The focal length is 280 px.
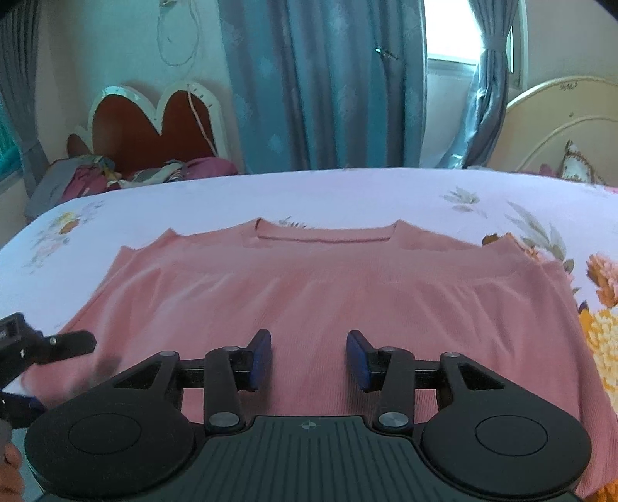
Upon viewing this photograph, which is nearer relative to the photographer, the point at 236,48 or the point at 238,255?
the point at 238,255

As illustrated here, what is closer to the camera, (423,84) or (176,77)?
(423,84)

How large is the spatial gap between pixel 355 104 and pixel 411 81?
26.2cm

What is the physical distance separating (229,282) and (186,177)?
3.966ft

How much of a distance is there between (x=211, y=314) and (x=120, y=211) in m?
0.39

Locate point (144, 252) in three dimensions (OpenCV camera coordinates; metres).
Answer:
(-0.209, -0.019, 0.331)

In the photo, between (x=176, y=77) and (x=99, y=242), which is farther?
(x=176, y=77)

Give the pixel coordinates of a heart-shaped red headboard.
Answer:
(155, 128)

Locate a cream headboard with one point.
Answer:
[560, 128]

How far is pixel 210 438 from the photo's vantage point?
5.0cm

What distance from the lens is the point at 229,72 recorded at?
3.419 feet

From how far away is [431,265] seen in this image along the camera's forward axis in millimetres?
261

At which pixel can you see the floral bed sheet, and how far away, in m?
[348,193], 0.395 m

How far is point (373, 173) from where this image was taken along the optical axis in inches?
16.90

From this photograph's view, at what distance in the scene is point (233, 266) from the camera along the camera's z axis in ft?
0.96

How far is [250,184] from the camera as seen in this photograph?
0.47 meters

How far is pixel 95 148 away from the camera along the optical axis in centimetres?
142.3

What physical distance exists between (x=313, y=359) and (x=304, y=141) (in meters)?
1.21

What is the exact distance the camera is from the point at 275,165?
1.28 m

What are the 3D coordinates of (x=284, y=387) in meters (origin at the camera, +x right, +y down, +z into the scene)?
(-0.014, 0.076, 0.171)
